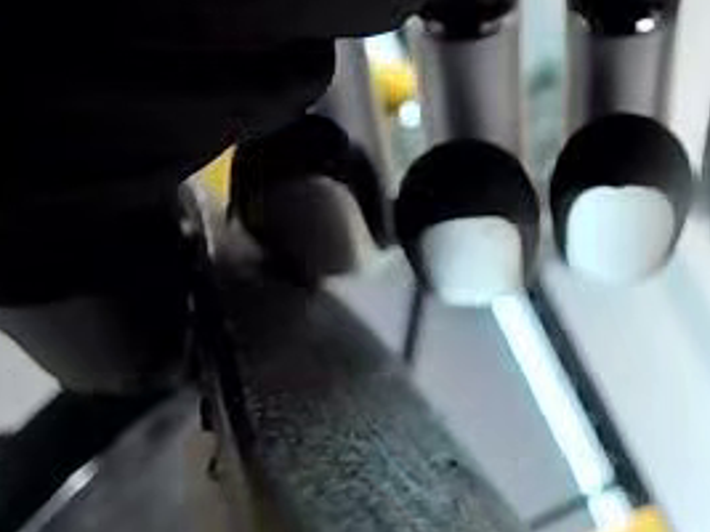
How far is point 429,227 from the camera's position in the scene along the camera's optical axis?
4.63 inches

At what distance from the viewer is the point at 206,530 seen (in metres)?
0.088

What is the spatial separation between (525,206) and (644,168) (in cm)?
1.9

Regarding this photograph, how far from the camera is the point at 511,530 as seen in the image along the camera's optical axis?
0.079m

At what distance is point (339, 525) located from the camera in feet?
0.218

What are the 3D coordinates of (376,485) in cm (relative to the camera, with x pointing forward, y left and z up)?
(7.4, -0.2, -2.0)

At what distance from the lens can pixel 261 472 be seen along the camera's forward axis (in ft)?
0.238

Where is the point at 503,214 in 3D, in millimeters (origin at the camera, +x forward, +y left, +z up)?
(116, -22, 7)

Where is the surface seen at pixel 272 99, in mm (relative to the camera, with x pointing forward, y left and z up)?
(70, 6, 14)

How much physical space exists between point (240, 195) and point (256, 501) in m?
0.056

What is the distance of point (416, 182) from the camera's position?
0.400 ft

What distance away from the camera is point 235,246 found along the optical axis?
0.387 ft

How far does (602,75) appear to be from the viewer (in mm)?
117

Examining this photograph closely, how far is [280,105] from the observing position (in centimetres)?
7.2
